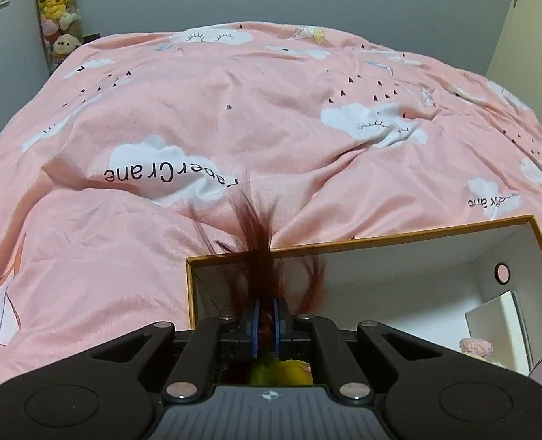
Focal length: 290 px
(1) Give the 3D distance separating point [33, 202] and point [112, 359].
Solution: About 300 millimeters apart.
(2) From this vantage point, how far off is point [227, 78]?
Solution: Close to 364 millimeters.
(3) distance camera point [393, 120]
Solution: Somewhere near 428 millimeters.
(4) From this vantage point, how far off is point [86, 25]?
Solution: 1090 millimeters.
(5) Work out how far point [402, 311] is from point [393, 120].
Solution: 323 millimeters or so.
